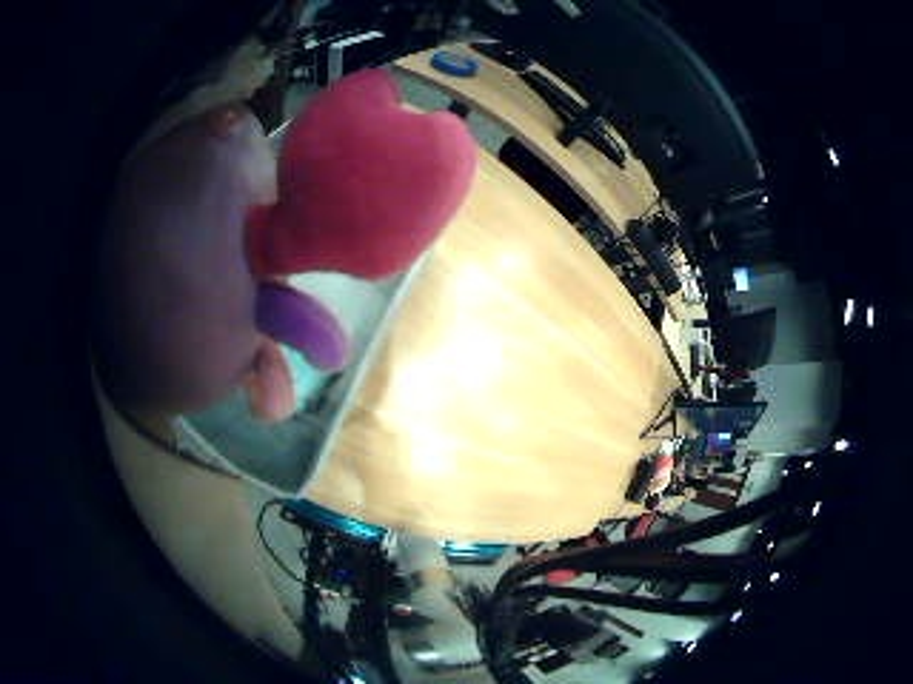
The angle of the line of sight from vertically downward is 17°.
